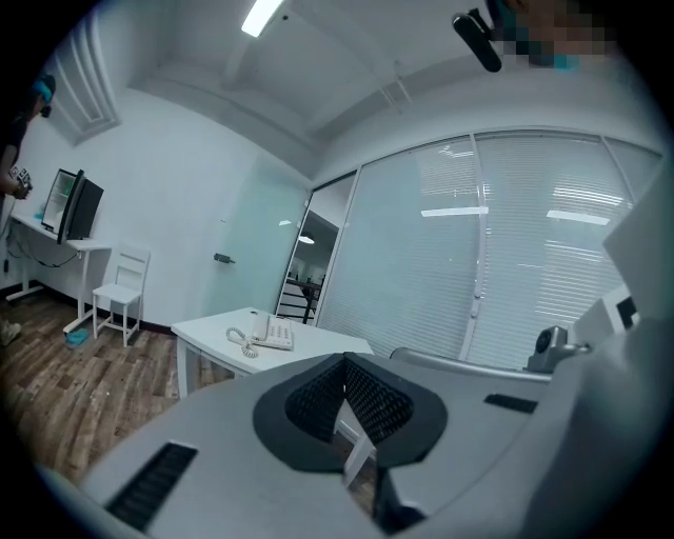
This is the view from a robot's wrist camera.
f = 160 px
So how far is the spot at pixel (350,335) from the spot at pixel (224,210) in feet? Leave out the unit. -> 5.9
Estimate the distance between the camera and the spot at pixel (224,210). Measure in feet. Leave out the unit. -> 4.8
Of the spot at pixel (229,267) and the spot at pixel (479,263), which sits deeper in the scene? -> spot at pixel (229,267)
